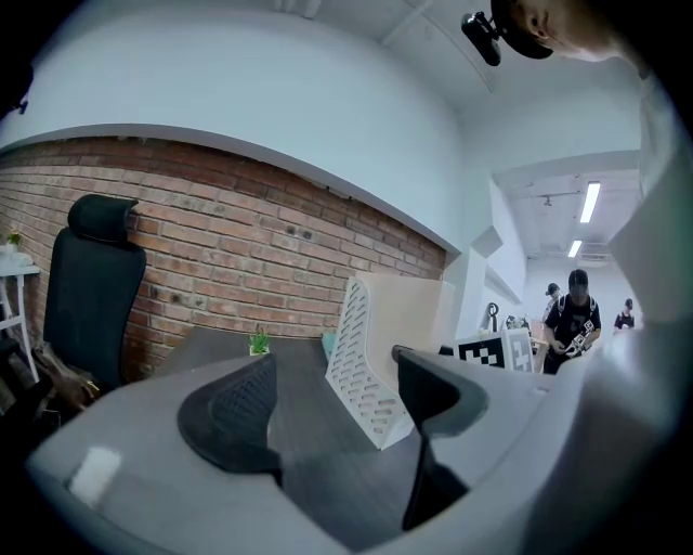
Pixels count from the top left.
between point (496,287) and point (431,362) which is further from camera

point (496,287)

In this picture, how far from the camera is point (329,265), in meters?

0.726 m

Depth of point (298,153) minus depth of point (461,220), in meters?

-0.566 m

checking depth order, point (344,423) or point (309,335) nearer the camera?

point (344,423)

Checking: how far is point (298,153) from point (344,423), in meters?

0.802 m

